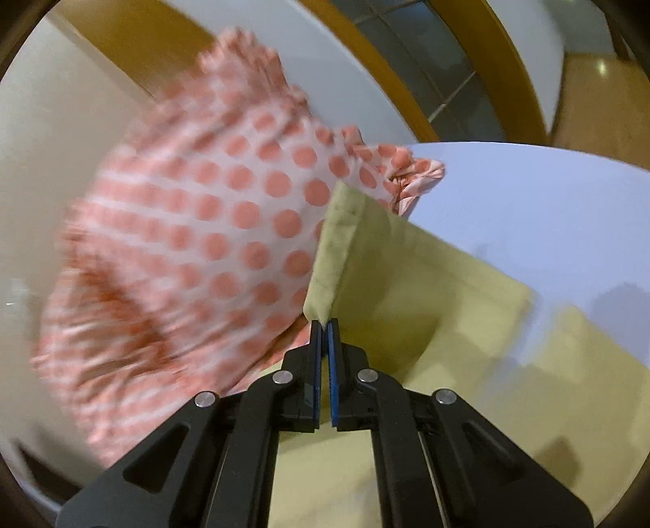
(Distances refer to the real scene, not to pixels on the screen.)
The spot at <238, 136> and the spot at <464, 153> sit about 27.5 centimeters from each other.
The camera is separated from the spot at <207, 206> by 22.1 centimeters.
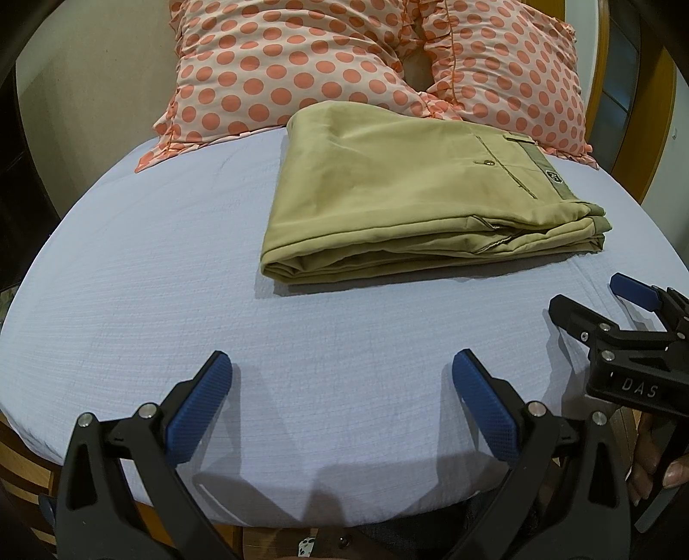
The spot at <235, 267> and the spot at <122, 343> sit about 8.8 centimeters from each other.
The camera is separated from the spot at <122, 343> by 11.2 centimeters.
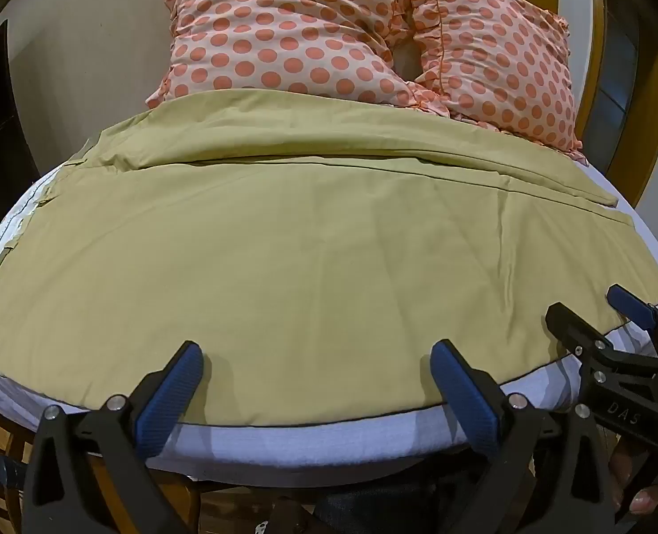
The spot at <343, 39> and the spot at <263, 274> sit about 43.6 centimeters from each other.
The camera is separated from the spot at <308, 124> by 29.4 centimeters.
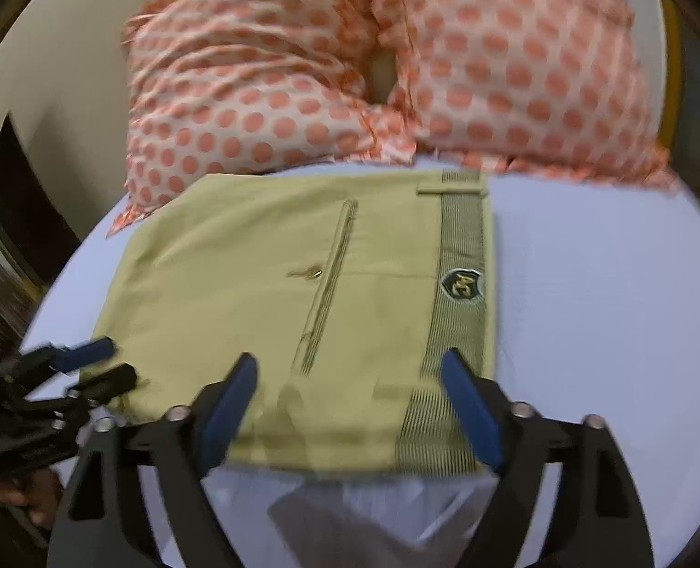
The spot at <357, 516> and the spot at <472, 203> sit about 19.7 centimeters from each other.
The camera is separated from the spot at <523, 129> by 22.3 centimeters.
